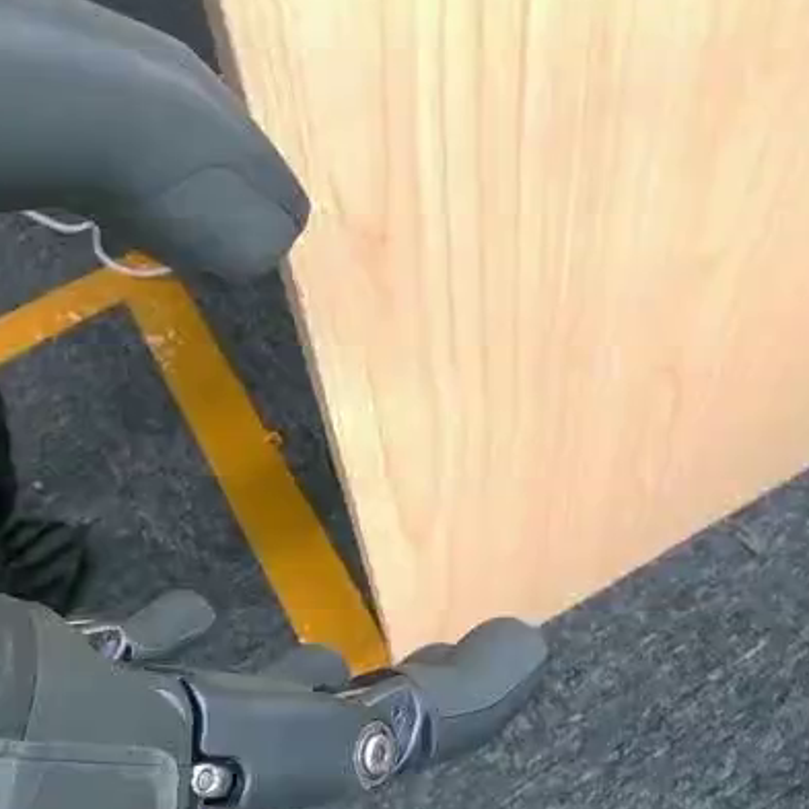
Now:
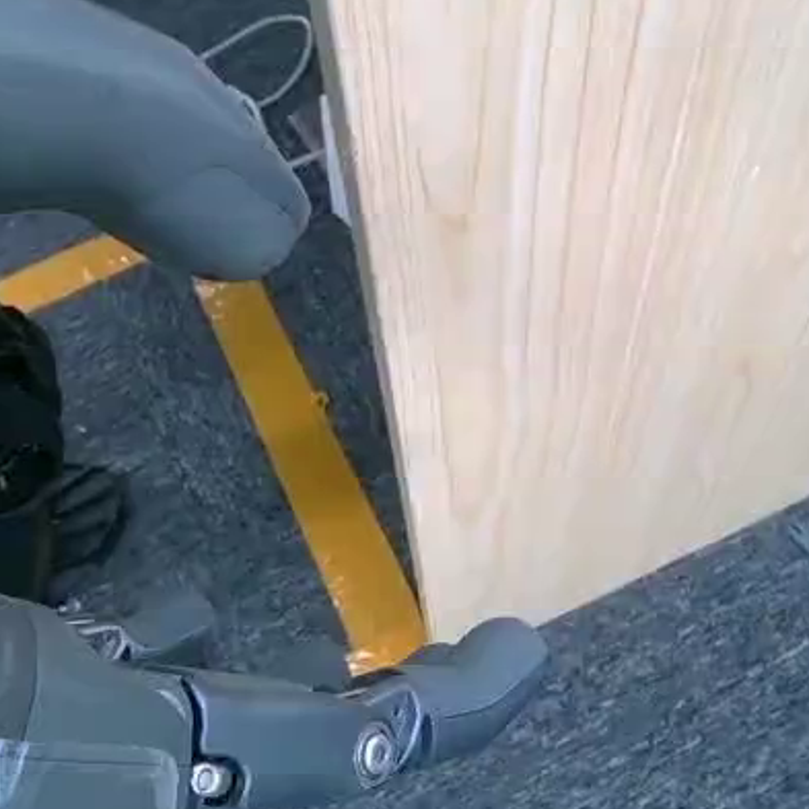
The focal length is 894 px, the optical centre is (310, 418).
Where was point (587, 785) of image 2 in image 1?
[562, 801]
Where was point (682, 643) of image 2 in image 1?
[643, 653]
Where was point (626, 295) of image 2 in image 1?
[547, 301]
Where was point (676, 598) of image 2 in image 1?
[634, 608]
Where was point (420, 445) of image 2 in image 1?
[363, 461]
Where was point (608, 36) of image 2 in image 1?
[497, 49]
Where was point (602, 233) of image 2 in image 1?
[515, 241]
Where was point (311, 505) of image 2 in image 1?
[270, 543]
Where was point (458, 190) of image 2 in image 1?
[371, 202]
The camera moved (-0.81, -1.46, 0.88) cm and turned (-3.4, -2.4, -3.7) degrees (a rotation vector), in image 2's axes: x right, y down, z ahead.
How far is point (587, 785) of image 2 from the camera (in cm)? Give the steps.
Match in image 1: (562, 801)
Lens distortion: small
Corrected for the turn = (562, 801) rotated by (3.4, 2.4, 3.7) degrees = (573, 760)
Shift in y = 760 - 785 = -25 px
Pixels from centre = 760 - 418 = 342 px
Depth = (focal length * move down - pixels from centre * move ahead) / shift = (894 * (-1.46) - 342 * 0.88) / (-25) = (-1305.24 - 300.96) / (-25) = -1606.2 / (-25) = 64.2 cm
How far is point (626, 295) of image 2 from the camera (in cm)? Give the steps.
Match in image 1: (547, 301)
Lens distortion: small
Corrected for the turn = (547, 301) rotated by (3.4, 2.4, 3.7) degrees = (599, 262)
Shift in y = 262 - 295 = -33 px
Pixels from centre = 262 - 418 = -156 px
Depth = (focal length * move down - pixels from centre * move ahead) / shift = (894 * (-1.46) - (-156) * 0.88) / (-33) = (-1305.24 - (-137.28)) / (-33) = -1167.96 / (-33) = 35.4 cm
